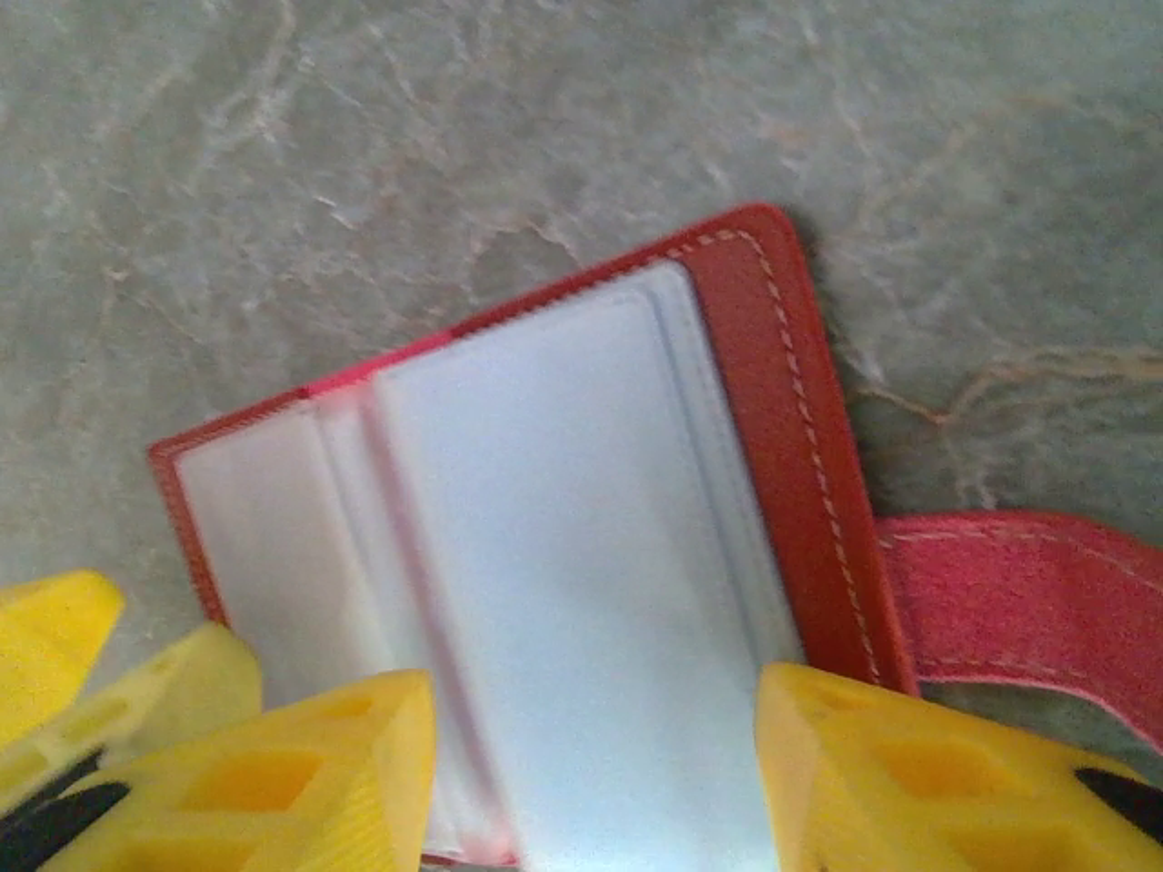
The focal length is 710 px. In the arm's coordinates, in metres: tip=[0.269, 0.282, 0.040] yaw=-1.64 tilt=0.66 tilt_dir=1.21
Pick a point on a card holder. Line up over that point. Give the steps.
Card holder: at (546, 545)
Where the gripper would land: (648, 648)
Offset right in the picture ≈ -0.018 m
Offset up in the picture ≈ 0.013 m
Picture right, in the arm's axes = (cos(yaw), sin(yaw)) = (cos(-1.64), sin(-1.64)) = (-0.069, -0.998)
Picture up, in the arm's axes = (-sin(yaw), cos(yaw)) = (0.998, -0.069)
Move = offset right * picture right + offset up * picture up = -0.018 * (-0.069, -0.998) + 0.013 * (0.998, -0.069) = (0.014, 0.017) m
Goal = tip + move = (0.269, 0.282) + (0.014, 0.017) = (0.283, 0.299) m
Length of the move = sqrt(0.014^2 + 0.017^2) = 0.022 m
Lined up before the move (within 0.02 m)? 0.022 >= 0.02, so no
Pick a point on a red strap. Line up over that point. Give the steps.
Red strap: at (1036, 600)
Where the gripper would land: (648, 648)
Offset right in the picture ≈ 0.046 m
Offset up in the picture ≈ 0.019 m
Picture right, in the arm's axes = (cos(yaw), sin(yaw)) = (cos(-1.64), sin(-1.64)) = (-0.069, -0.998)
Picture up, in the arm's axes = (-sin(yaw), cos(yaw)) = (0.998, -0.069)
Move = offset right * picture right + offset up * picture up = 0.046 * (-0.069, -0.998) + 0.019 * (0.998, -0.069) = (0.016, -0.047) m
Goal = tip + move = (0.269, 0.282) + (0.016, -0.047) = (0.285, 0.235) m
Length of the move = sqrt(0.016^2 + (-0.047)^2) = 0.050 m
Lined up before the move (within 0.02 m)? 0.050 >= 0.02, so no
